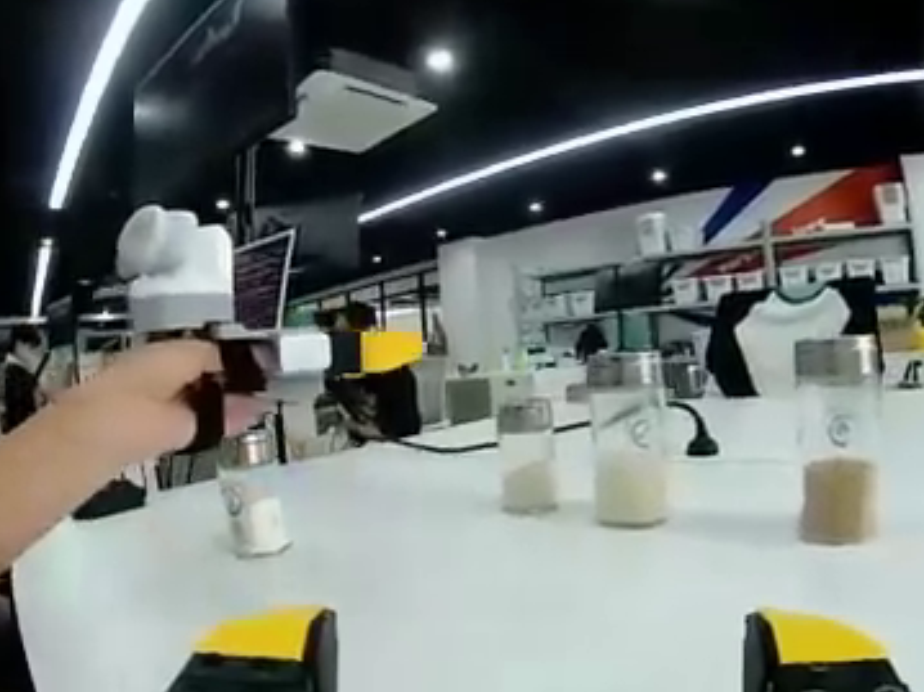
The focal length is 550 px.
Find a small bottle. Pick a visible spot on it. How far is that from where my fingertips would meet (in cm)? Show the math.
Where the fingertips would meet: at (583, 594), depth ≈ 12.8 cm
Small bottle: at (629, 387), depth ≈ 36.2 cm
Forward = object depth - fingertip depth = 36.2 - 12.8 = 23.4 cm
Right of the fingertips ≈ 5.0 cm
Down from the fingertips ≈ -4.6 cm
Straight-line distance = √(forward² + right² + down²) = √(23.4² + 5.0² + (-4.6)²) = 24.4 cm
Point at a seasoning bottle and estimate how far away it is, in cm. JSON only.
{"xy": [840, 384], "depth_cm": 27.5}
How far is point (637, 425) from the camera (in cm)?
36.3
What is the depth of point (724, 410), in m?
0.96
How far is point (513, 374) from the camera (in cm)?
372.6
